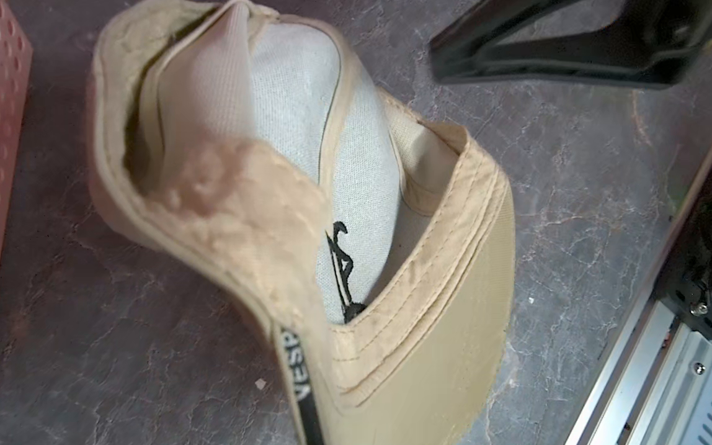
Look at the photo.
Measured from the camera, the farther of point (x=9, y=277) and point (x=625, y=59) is point (x=9, y=277).
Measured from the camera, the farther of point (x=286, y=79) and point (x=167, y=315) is point (x=167, y=315).
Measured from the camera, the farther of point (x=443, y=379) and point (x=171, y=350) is point (x=171, y=350).
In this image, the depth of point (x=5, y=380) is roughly 24.5 centimetres.
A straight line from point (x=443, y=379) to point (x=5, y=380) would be 27.0 centimetres long.
